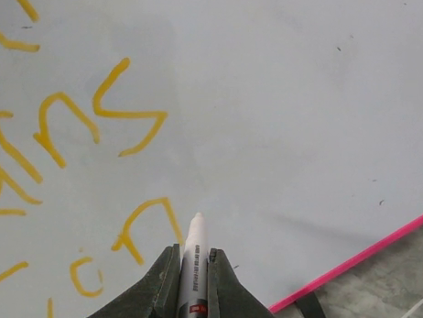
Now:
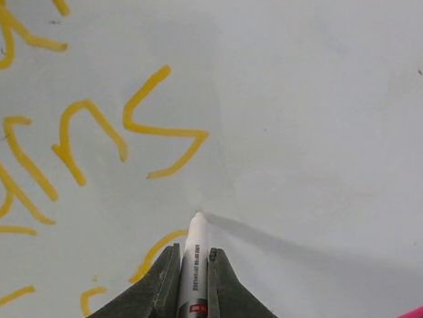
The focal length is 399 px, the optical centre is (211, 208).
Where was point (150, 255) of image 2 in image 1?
[129, 224]
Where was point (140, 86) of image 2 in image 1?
[105, 76]
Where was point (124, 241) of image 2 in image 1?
[105, 213]
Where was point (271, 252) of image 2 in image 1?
[233, 210]
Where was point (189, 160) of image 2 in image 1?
[153, 136]
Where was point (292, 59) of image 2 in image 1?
[230, 42]
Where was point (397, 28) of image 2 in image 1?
[312, 10]
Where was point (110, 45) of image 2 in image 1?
[76, 43]
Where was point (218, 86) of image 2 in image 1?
[171, 70]
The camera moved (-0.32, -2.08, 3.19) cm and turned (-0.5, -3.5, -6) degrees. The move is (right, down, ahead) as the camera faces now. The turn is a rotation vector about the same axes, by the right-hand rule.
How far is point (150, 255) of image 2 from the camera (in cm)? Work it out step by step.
In image 1: (129, 224)
Lens distortion: small
Corrected for the turn = (129, 224) rotated by (0.5, 3.5, 6) degrees = (153, 213)
Parallax in y = 213 − 255 = -42 px
Pixels from centre = 213 − 208 = 5 px
Depth = (focal length × move down − pixels from centre × move ahead) ÷ parallax = (399 × (-2.08) − 5 × 3.19) ÷ (-42) = (-829.92 − 15.95) ÷ (-42) = -845.87 ÷ (-42) = 20.1 cm
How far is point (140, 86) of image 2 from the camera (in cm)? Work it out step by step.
In image 1: (105, 76)
Lens distortion: small
Corrected for the turn = (105, 76) rotated by (0.5, 3.5, 6) degrees = (145, 65)
Parallax in y = 65 − 86 = -21 px
Pixels from centre = 65 − 208 = -143 px
Depth = (focal length × move down − pixels from centre × move ahead) ÷ parallax = (399 × (-2.08) − (-143) × 3.19) ÷ (-21) = (-829.92 − (-456.17)) ÷ (-21) = -373.75 ÷ (-21) = 17.8 cm
